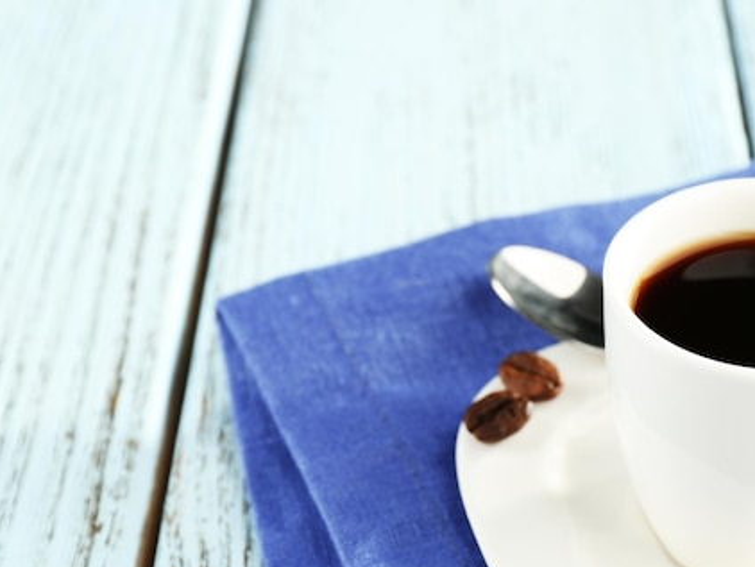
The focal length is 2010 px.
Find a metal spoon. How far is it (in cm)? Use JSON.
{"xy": [584, 321], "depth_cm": 47.9}
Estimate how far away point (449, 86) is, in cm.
63.7
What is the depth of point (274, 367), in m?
0.486
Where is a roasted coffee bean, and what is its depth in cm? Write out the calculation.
Location: (530, 376)
Endpoints: (501, 363), (559, 389)
Apparent size = √((559 - 501)² + (389 - 363)²) = 64 px
Physical size ≈ 1.4 cm
Depth = focal length · physical size / apparent size = 2010 · 1.4 / 64 = 44.0 cm
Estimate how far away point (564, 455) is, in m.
0.449
